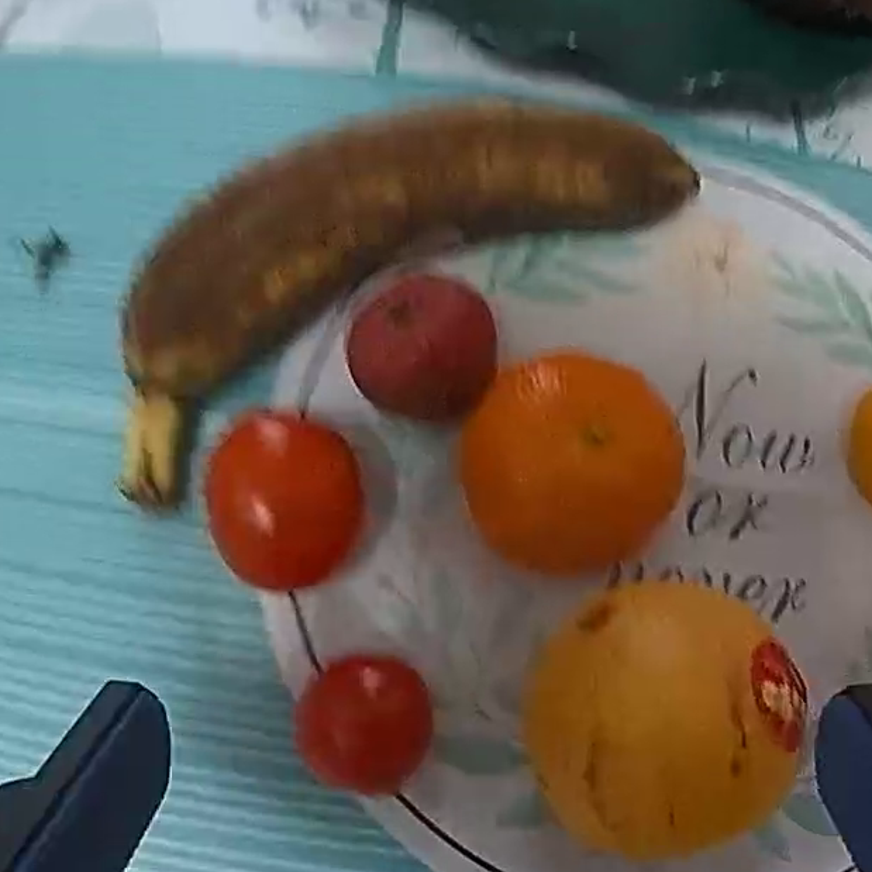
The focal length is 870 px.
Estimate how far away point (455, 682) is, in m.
0.179
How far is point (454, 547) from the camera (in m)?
0.188
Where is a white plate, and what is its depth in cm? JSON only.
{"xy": [757, 309], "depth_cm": 21.9}
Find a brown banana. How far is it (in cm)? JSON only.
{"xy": [312, 219], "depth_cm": 17.7}
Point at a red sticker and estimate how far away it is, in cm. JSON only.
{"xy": [781, 696], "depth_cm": 13.7}
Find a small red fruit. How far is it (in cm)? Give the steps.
Position in the image: (365, 714)
Edges: (296, 724), (431, 724)
Size in pixels = 431 − 296 = 135 px
Actual size ≈ 2.5 cm
Depth = focal length × actual size ÷ size in pixels = 870 × 2.5 ÷ 135 = 16.1 cm
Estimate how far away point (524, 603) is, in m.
0.186
